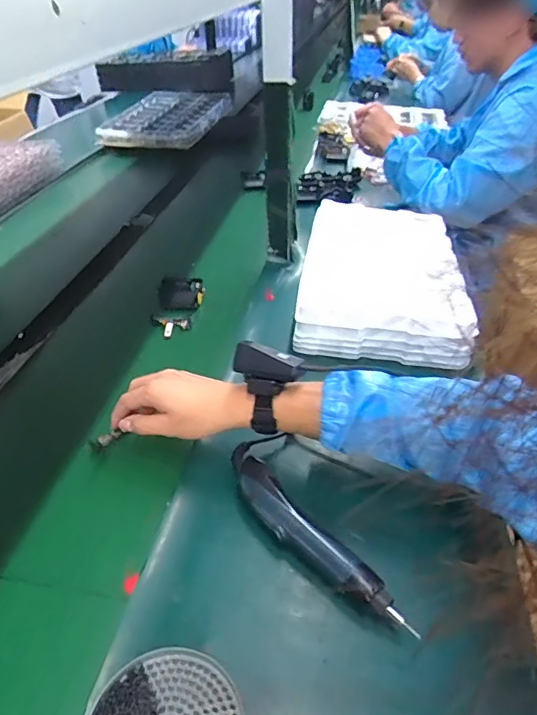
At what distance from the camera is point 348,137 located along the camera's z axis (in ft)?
4.70

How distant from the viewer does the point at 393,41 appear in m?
2.26

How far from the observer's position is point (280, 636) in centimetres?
44.1

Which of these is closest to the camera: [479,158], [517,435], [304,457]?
[517,435]

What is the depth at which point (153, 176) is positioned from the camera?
1.47m

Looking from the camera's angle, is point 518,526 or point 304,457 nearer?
point 518,526

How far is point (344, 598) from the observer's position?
1.519 feet

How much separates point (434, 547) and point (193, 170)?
1323 mm

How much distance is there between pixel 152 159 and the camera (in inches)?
57.87

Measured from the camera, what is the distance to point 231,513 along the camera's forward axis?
52.4 cm

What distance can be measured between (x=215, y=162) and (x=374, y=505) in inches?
51.00

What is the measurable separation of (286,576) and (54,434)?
483 mm

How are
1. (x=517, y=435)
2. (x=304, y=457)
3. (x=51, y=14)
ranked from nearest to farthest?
1. (x=51, y=14)
2. (x=517, y=435)
3. (x=304, y=457)

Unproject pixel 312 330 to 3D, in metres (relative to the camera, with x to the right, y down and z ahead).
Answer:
(0.061, -0.038, 0.712)

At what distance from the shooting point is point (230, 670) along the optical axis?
41.8 cm

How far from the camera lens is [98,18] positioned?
307 millimetres

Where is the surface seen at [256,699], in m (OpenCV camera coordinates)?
(-0.009, 0.271, 0.401)

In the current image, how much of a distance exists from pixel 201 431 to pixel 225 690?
232 millimetres

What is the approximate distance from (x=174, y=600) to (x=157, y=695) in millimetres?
77

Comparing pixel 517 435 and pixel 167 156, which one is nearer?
pixel 517 435

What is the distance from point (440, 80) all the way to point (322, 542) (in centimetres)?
179.2

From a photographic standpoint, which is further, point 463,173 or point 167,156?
point 167,156

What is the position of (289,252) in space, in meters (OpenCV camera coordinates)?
(0.039, -0.191, 0.923)
